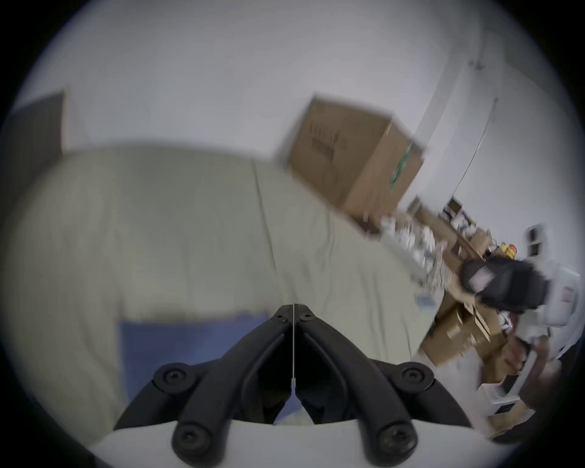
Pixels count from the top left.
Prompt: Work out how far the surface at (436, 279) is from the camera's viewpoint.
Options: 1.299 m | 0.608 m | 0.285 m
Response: 0.608 m

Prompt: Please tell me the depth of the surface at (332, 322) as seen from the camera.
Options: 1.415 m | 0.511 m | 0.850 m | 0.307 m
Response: 0.307 m

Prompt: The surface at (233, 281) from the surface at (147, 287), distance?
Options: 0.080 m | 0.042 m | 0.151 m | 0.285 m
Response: 0.151 m

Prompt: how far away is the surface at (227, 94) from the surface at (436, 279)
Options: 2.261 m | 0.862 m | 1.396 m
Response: 1.396 m

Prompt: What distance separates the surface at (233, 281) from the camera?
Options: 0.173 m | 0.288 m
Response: 0.288 m

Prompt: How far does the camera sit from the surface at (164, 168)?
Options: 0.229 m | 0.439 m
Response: 0.439 m

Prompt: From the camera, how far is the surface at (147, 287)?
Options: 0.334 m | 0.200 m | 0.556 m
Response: 0.200 m

